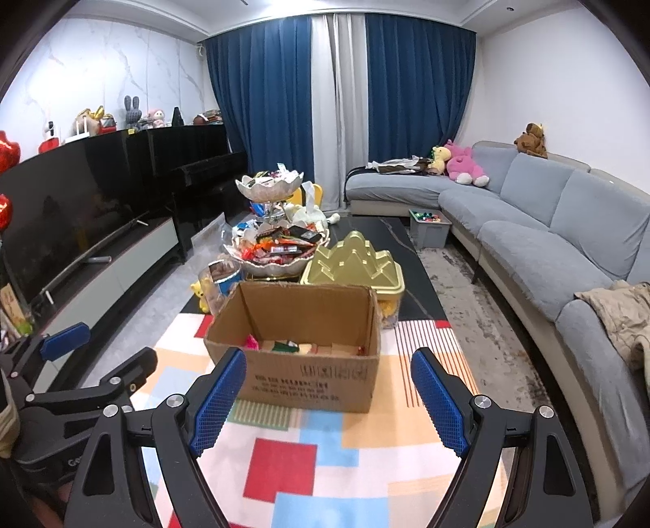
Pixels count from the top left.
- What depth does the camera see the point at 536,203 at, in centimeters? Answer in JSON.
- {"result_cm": 123.4}
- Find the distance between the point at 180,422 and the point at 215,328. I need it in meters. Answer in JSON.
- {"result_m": 0.292}
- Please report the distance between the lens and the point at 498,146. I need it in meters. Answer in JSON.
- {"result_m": 1.818}
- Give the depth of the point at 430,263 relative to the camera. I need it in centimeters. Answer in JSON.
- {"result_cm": 156.0}
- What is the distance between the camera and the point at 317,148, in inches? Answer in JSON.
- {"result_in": 92.6}
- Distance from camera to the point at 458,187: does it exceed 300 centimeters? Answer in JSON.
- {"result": false}
